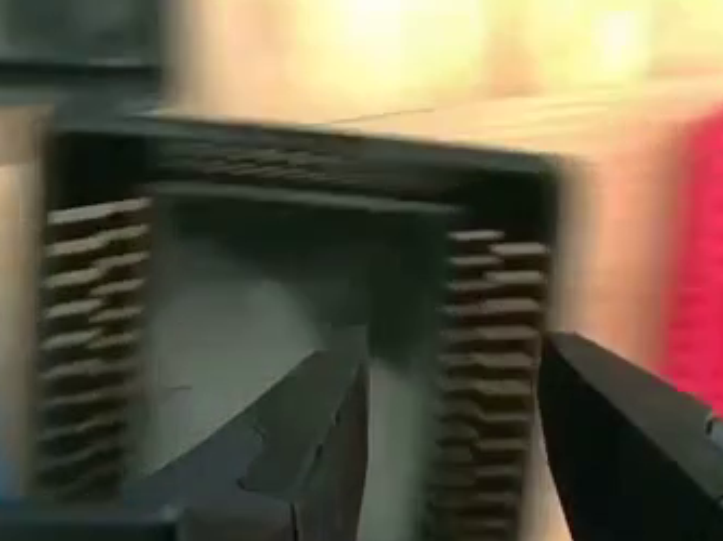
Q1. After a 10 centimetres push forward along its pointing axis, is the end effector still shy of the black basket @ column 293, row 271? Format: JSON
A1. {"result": false}

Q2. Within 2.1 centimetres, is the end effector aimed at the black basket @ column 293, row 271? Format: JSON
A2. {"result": false}

